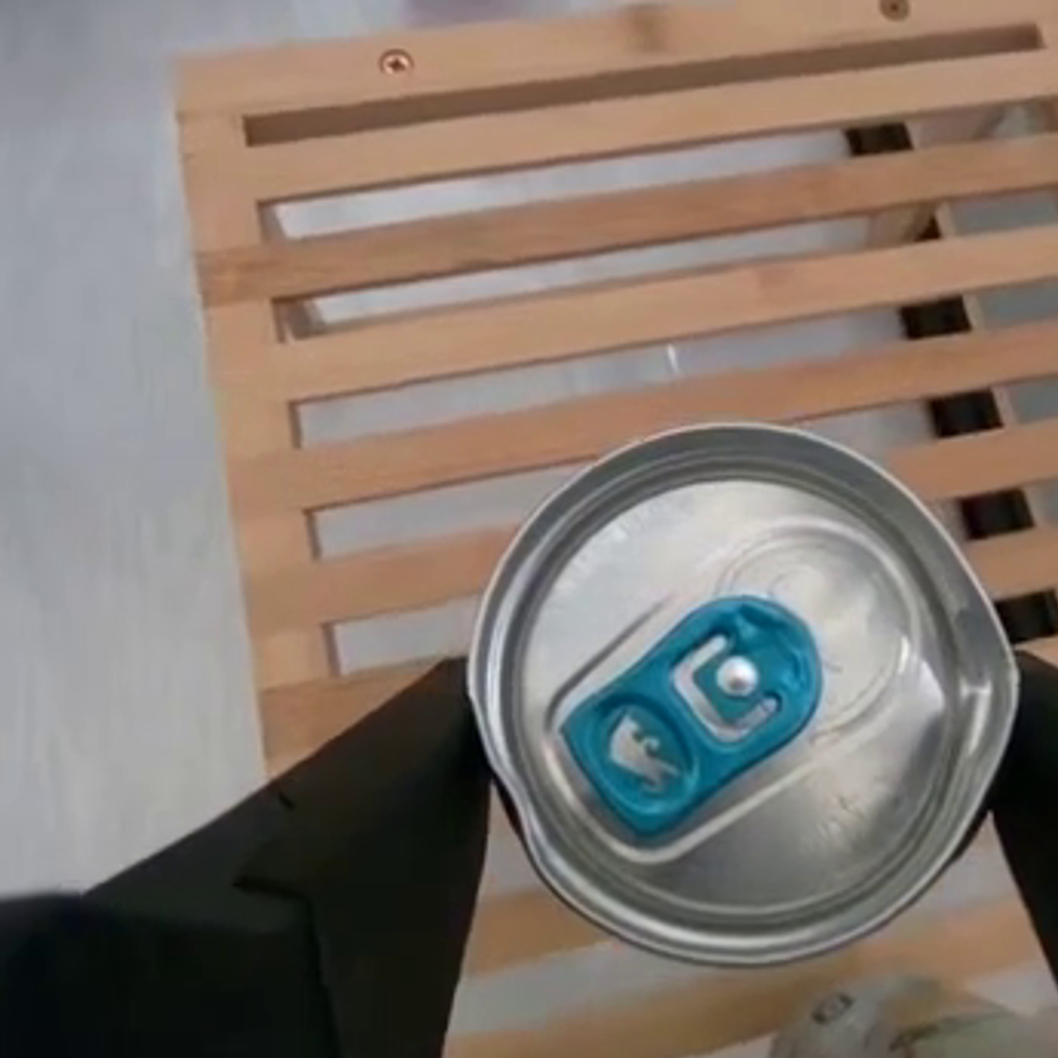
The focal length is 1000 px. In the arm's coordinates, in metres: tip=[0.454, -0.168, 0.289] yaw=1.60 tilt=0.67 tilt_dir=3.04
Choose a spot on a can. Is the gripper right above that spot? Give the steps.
Can: at (743, 673)
Where the gripper would land: (737, 722)
Error right in the image ≈ -0.002 m
Error up in the image ≈ 0.002 m
Image right, in the arm's axes = (cos(yaw), sin(yaw)) = (cos(1.60), sin(1.60)) = (-0.029, 1.000)
Image up, in the arm's axes = (-sin(yaw), cos(yaw)) = (-1.000, -0.029)
Move = error right × image right + error up × image up = -0.002 × (-0.029, 1.000) + 0.002 × (-1.000, -0.029) = (-0.002, -0.002) m
New position = tip + move = (0.454, -0.168) + (-0.002, -0.002) = (0.452, -0.170) m
Distance to move = √((-0.002)² + (-0.002)²) = 0.003 m
Lined up (within 0.02 m)? 0.003 < 0.02, so yes
